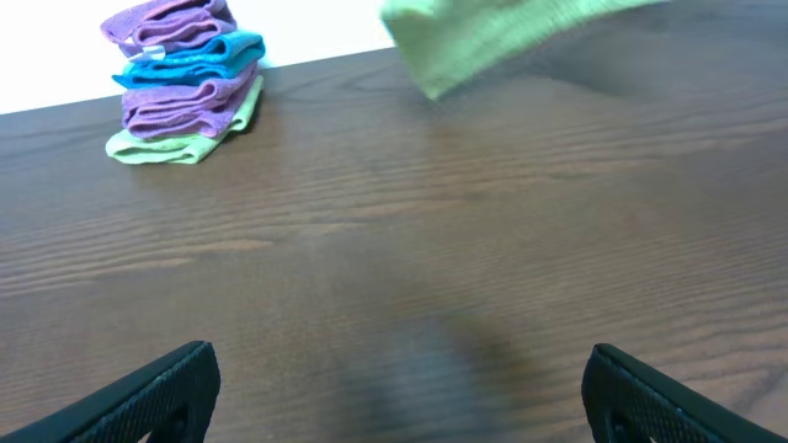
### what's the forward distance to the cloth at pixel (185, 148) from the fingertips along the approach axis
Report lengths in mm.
330mm

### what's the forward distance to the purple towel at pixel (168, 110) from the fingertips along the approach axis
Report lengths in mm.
337mm

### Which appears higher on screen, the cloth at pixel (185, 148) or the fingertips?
The cloth at pixel (185, 148)

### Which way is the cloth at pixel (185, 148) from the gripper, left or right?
Left

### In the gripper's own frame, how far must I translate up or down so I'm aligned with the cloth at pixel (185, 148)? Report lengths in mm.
Down: 39mm

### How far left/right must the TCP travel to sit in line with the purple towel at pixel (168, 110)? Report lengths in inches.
Left: 9.1in

